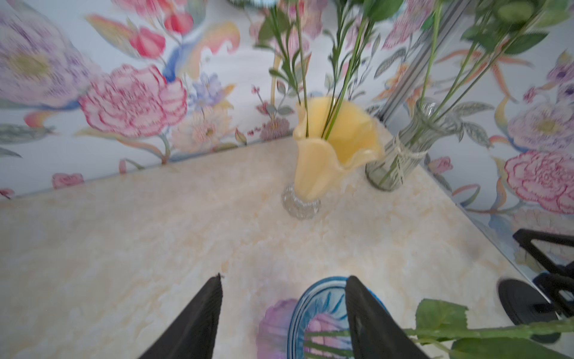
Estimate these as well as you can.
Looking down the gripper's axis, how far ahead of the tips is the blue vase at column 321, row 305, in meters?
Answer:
0.050 meters or so.
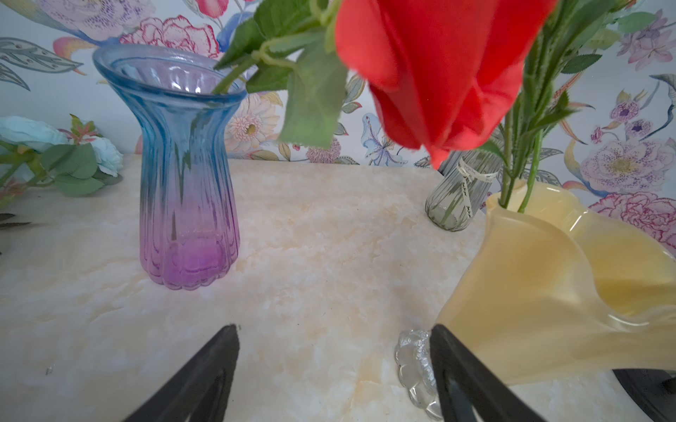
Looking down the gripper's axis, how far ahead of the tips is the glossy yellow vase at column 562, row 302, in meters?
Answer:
0.032 meters or so.
